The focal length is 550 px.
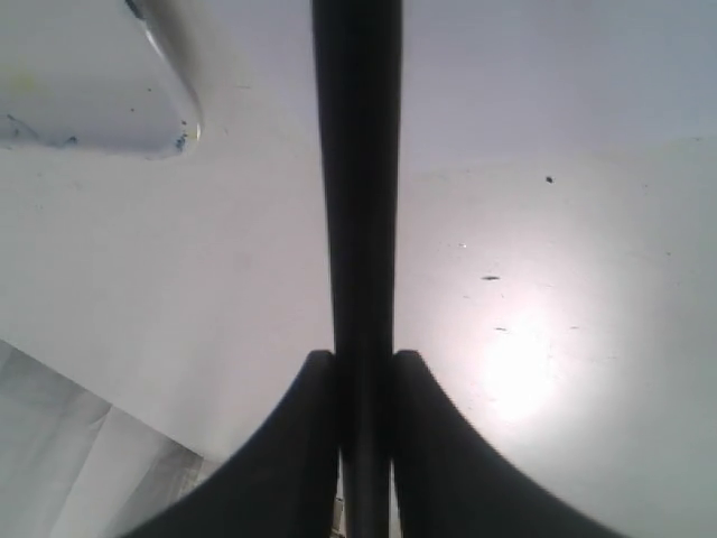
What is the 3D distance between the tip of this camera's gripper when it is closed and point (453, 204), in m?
0.077

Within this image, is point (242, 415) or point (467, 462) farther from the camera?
point (242, 415)

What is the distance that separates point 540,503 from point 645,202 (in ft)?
0.359

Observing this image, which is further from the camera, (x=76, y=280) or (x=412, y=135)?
(x=76, y=280)

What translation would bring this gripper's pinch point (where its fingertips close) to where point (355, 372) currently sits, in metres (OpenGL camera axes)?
(-0.002, 0.008, 0.017)

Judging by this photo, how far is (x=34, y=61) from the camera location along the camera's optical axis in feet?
0.572

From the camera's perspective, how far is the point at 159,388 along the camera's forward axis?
1.852ft

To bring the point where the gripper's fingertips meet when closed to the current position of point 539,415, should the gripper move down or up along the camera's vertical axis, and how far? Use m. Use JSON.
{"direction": "down", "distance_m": 0.061}

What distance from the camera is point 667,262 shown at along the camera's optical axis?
0.549 feet

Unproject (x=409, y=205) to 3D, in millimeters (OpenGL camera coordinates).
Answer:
(17, 13, -182)

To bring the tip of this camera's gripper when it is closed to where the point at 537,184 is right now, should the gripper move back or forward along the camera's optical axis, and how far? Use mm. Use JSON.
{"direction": "forward", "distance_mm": 37}

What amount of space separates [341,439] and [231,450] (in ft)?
2.360

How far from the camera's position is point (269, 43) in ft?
0.469

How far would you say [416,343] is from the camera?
0.901 feet

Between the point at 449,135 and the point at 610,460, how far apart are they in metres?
0.267

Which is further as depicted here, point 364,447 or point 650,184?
point 650,184

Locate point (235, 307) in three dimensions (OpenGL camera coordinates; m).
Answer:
(-0.068, -0.036, -0.310)

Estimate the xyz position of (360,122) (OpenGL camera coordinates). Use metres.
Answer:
(0.000, 0.018, -0.080)

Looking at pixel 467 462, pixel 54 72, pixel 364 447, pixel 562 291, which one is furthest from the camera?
pixel 562 291

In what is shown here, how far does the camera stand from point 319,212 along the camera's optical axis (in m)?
0.202

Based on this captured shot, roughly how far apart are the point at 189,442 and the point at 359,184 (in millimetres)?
844

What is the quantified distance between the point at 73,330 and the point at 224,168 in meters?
0.355

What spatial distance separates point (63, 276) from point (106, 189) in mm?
150

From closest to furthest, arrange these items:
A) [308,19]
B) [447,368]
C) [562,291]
[308,19], [562,291], [447,368]

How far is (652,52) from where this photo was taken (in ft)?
0.375

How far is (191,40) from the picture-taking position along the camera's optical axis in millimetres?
149

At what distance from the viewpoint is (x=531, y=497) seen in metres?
0.067
